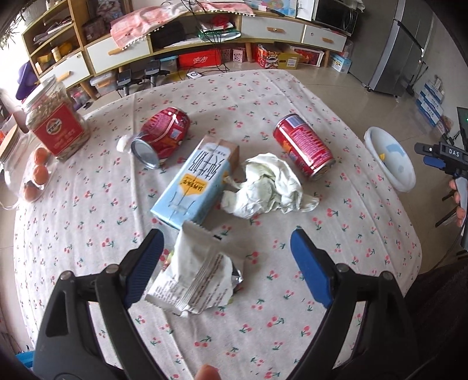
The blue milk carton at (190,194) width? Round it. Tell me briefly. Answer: Somewhere near 5 centimeters.
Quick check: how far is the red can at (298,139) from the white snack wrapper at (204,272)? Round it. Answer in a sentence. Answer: It's about 19 centimeters.
